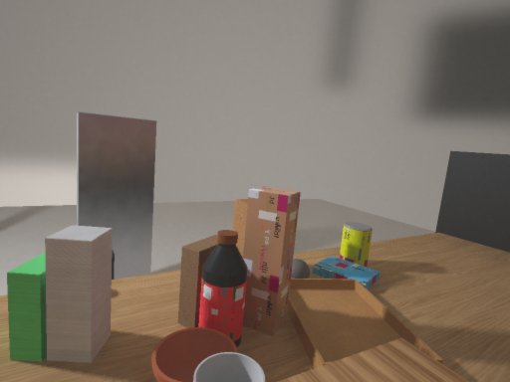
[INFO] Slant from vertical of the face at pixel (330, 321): 90°
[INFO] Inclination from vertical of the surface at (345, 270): 89°
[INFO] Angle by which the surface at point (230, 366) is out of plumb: 2°
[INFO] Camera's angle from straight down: 81°
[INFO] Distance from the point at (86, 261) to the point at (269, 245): 25.0 centimeters
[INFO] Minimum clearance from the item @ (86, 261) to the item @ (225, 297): 12.9 centimeters
